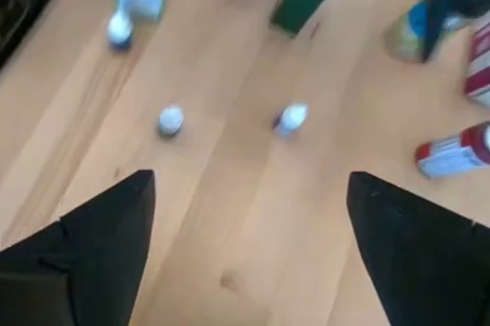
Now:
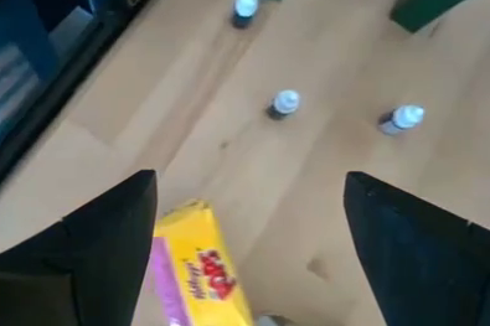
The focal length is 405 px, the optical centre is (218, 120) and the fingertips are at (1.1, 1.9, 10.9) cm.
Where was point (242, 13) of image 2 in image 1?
[115, 37]
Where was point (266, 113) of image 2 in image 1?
[156, 134]
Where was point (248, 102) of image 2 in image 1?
[137, 125]
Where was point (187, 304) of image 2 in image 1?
out of view
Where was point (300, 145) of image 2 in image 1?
[196, 161]
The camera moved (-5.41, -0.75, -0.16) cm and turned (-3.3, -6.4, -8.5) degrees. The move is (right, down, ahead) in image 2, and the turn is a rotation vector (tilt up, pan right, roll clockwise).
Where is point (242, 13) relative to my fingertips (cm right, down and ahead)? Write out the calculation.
In image 1: (115, 37)
Lens distortion: small
With the camera's turn undone = (115, 37) rotated by (3.3, 6.4, 8.5) degrees = (176, 3)
Shift in x = 176 - 242 = -66 px
Pixels from centre = 176 - 218 = -42 px
Depth = (focal length * move right - pixels from centre * move ahead) / shift = (405 * (-5.41) - (-42) * (-0.16)) / (-66) = (-2191.05 - 6.72) / (-66) = -2197.77 / (-66) = 33.3 cm
Right of the camera = (x - centre x) * depth / focal length = (242 - 218) * 33.3 / 405 = 2.0 cm
Down from the camera = (y - centre y) * depth / focal length = (13 - 120) * 33.3 / 405 = -8.8 cm
From the fingertips = (right, down, depth) - fingertips = (2.0, -8.8, 33.3) - (1.1, 1.9, 10.9) = (0.9, -10.7, 22.4) cm
Would the fingertips close on that exact spot? no
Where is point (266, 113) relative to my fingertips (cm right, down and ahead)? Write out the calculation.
In image 1: (156, 134)
Lens distortion: small
With the camera's turn undone = (156, 134) rotated by (3.3, 6.4, 8.5) degrees = (202, 105)
Shift in x = 202 - 266 = -64 px
Pixels from centre = 202 - 218 = -16 px
Depth = (focal length * move right - pixels from centre * move ahead) / shift = (405 * (-5.41) - (-16) * (-0.16)) / (-64) = (-2191.05 - 2.56) / (-64) = -2193.61 / (-64) = 34.3 cm
Right of the camera = (x - centre x) * depth / focal length = (266 - 218) * 34.3 / 405 = 4.1 cm
Down from the camera = (y - centre y) * depth / focal length = (113 - 120) * 34.3 / 405 = -0.6 cm
From the fingertips = (right, down, depth) - fingertips = (4.1, -0.6, 34.3) - (1.1, 1.9, 10.9) = (3.0, -2.5, 23.4) cm
Would the fingertips close on that exact spot? no
